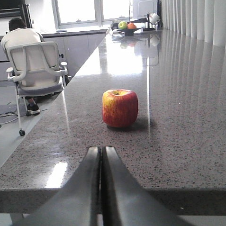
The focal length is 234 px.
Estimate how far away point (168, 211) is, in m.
0.073
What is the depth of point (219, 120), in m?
0.426
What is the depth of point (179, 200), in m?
0.273
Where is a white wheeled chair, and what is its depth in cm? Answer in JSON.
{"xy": [35, 64], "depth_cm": 211.9}
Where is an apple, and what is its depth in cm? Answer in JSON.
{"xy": [120, 108], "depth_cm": 40.0}
